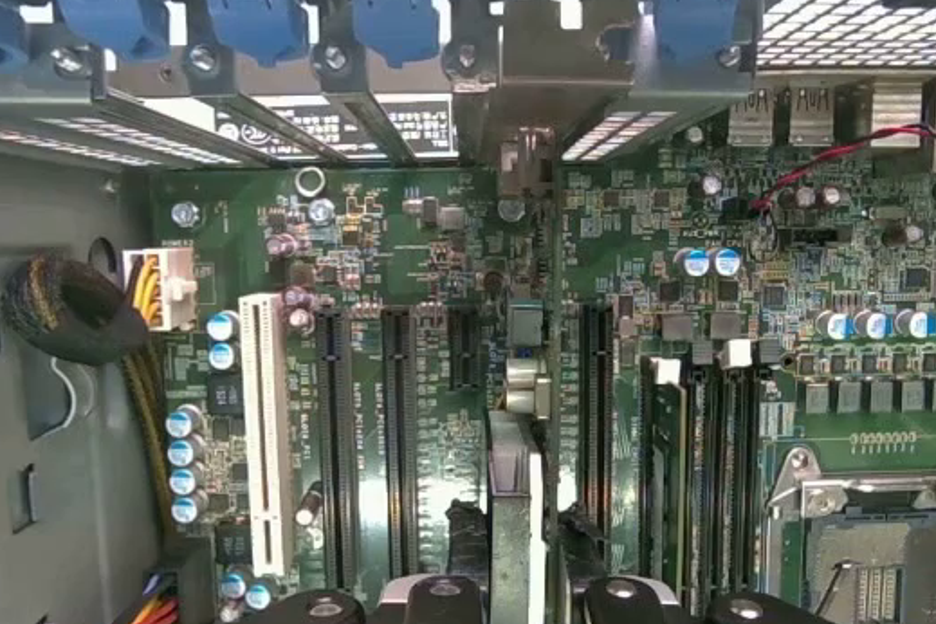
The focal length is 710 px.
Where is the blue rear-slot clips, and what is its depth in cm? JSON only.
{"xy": [399, 8], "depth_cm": 9.4}
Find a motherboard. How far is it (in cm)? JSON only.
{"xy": [437, 359], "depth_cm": 22.4}
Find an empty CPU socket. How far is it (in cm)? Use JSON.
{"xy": [877, 567], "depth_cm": 23.3}
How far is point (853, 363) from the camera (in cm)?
22.7
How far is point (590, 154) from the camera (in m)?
0.180
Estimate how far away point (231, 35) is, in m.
0.097
